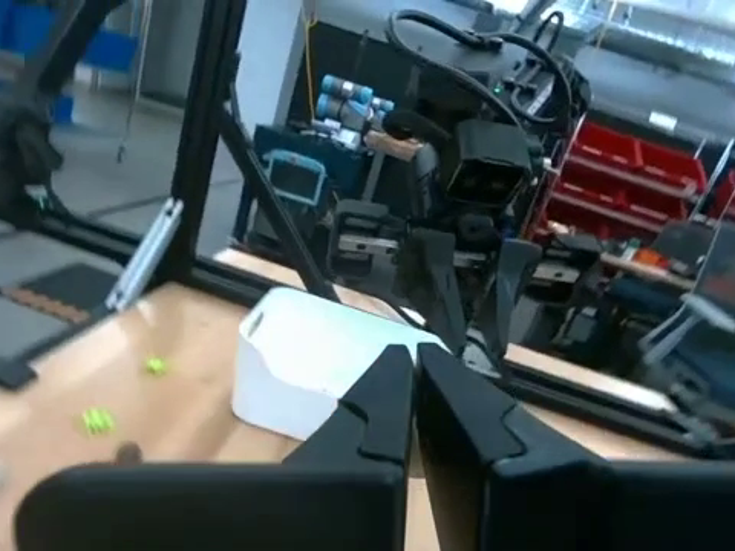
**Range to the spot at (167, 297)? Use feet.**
Roughly 2.0 ft.

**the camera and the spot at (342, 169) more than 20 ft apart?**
No.

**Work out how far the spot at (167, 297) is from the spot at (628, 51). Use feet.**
Roughly 14.8 ft.

